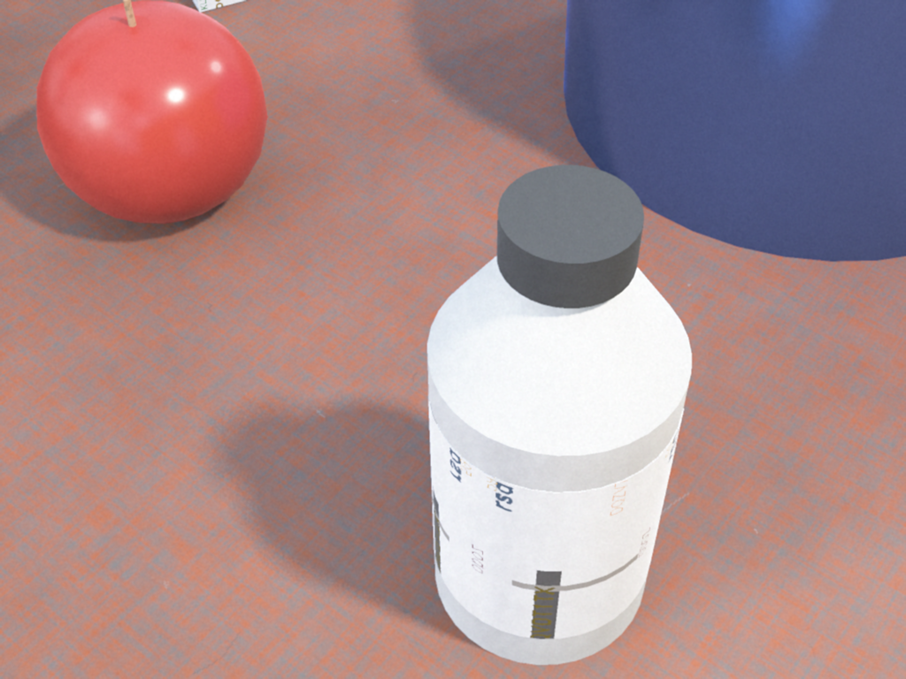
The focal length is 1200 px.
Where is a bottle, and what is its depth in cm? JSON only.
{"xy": [553, 422], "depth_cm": 25.6}
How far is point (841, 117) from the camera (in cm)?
38.6
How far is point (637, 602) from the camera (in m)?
0.335
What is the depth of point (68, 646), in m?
0.336
